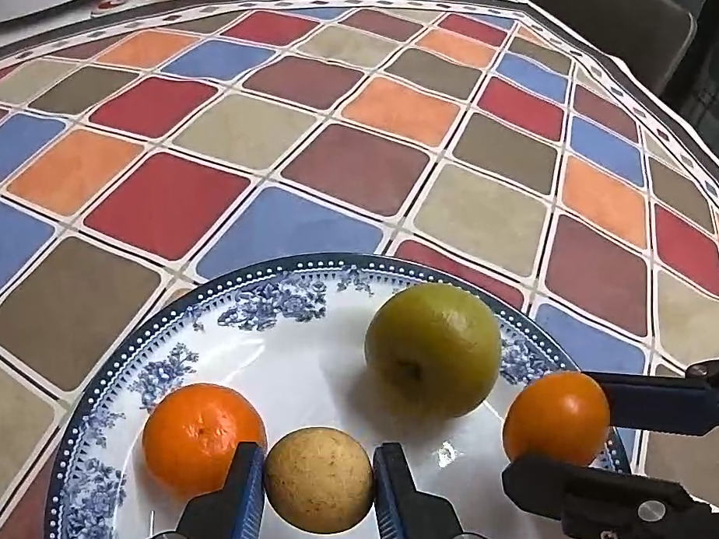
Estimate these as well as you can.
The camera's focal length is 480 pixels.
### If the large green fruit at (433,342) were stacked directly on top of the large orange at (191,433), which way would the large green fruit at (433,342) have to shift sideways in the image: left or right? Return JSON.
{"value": "left"}

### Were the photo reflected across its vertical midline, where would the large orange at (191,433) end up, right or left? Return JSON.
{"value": "right"}

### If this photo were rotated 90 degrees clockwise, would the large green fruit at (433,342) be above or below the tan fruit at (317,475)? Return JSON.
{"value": "below"}

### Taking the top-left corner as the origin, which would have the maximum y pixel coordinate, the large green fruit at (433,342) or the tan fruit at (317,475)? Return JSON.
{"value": "the tan fruit"}

